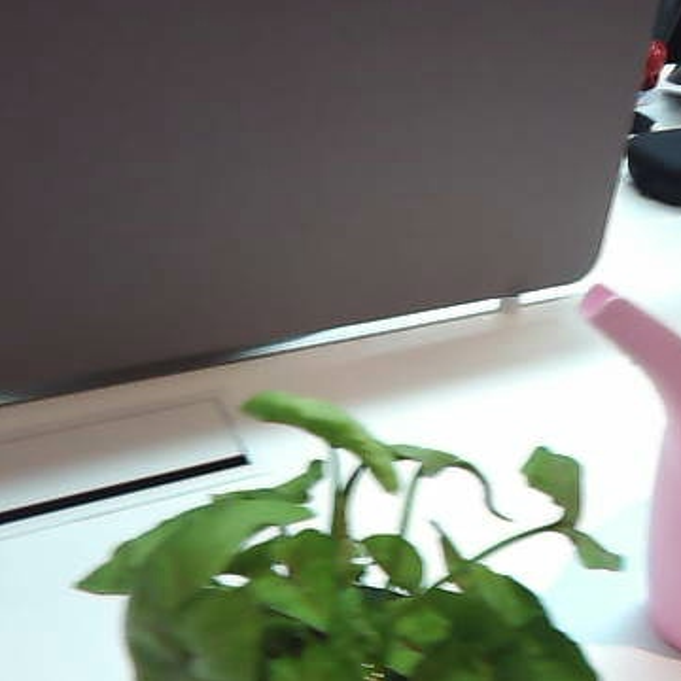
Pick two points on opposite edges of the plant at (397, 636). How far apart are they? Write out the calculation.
Physical size ≈ 17.7 cm
Edge pixels: (94, 571), (595, 679)
Size in pixels = √((595 − 94)² + (679 − 571)²) = 513 px
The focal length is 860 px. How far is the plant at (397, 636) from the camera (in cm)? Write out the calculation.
Depth = focal length × physical size ÷ size in pixels = 860 × 17.7 ÷ 513 = 29.7 cm
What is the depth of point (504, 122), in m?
0.736
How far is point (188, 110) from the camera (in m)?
0.604
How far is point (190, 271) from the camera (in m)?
0.685
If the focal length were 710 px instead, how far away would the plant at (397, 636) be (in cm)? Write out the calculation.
Depth = focal length × physical size ÷ size in pixels = 710 × 17.7 ÷ 513 = 24.5 cm
